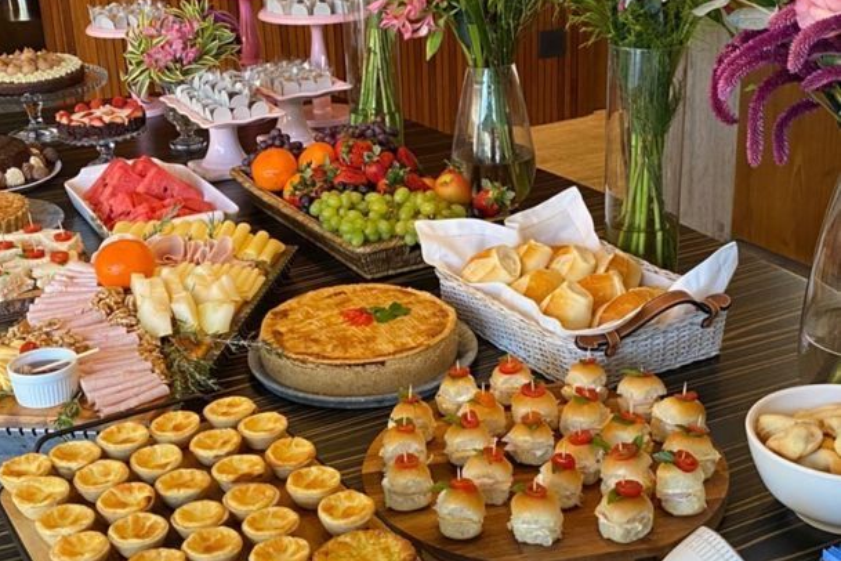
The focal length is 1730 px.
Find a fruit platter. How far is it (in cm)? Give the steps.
Pixel: (359, 194)
Endpoints: (239, 167), (504, 214)
Apparent size = √((504 − 239)² + (214 − 167)²) = 269 px
Actual size ≈ 32.9 cm
Depth = focal length × actual size / apparent size = 1730 × 32.9 / 269 = 211.6 cm
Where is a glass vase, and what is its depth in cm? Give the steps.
Pixel: (644, 151)
Endpoints: (644, 50), (644, 260)
Apparent size = 260 − 50 = 210 px
Actual size ≈ 23.1 cm
Depth = focal length × actual size / apparent size = 1730 × 23.1 / 210 = 190.3 cm
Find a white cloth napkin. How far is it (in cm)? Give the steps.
Pixel: (557, 231)
Endpoints: (417, 234), (732, 274)
Apparent size = √((732 − 417)² + (274 − 234)²) = 318 px
Actual size ≈ 35.0 cm
Depth = focal length × actual size / apparent size = 1730 × 35.0 / 318 = 190.4 cm
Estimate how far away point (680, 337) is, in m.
1.72
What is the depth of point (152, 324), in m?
1.84
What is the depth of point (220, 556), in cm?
141.5
